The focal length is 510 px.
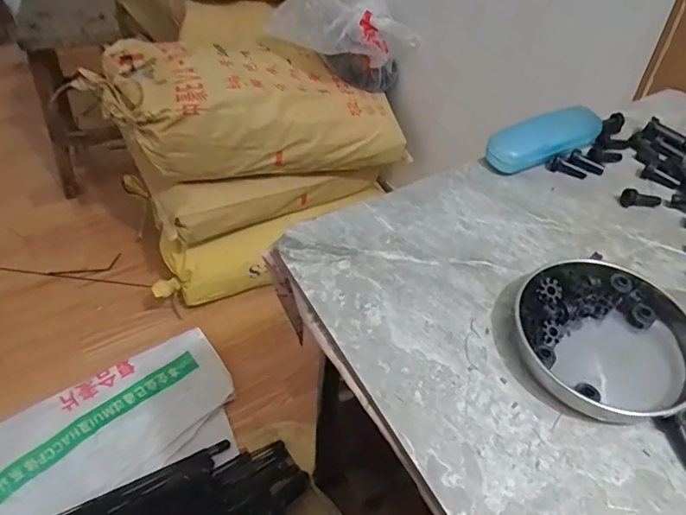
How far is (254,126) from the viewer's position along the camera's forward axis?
114.1cm

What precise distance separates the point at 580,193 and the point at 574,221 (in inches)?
1.98

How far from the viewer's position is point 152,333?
1318 millimetres

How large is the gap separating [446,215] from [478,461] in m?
0.24

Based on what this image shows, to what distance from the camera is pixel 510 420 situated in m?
0.37

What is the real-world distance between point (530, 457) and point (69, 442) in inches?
42.40

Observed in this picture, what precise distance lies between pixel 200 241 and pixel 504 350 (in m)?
0.94

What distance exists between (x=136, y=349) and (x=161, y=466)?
33.1 centimetres

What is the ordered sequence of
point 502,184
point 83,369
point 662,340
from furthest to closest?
point 83,369
point 502,184
point 662,340

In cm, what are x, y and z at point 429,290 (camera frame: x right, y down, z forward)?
(7.5, 2.9, 44.5)

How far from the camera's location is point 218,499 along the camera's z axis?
984 millimetres

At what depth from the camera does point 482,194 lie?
0.54 m

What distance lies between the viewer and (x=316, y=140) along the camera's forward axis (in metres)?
1.19

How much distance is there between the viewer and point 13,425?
3.762 ft

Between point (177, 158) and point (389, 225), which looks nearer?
point (389, 225)

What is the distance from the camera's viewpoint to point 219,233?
1.24 m

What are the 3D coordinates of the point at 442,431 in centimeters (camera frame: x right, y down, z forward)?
(7.1, 12.3, 36.4)

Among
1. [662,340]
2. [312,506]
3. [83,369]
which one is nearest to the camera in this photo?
[662,340]

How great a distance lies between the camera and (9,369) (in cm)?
120.6

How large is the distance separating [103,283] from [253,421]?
2.010 feet

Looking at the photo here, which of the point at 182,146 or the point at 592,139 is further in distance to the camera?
the point at 182,146

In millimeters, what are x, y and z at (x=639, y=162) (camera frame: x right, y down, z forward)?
(341, -110, 589)

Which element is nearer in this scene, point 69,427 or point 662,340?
point 662,340
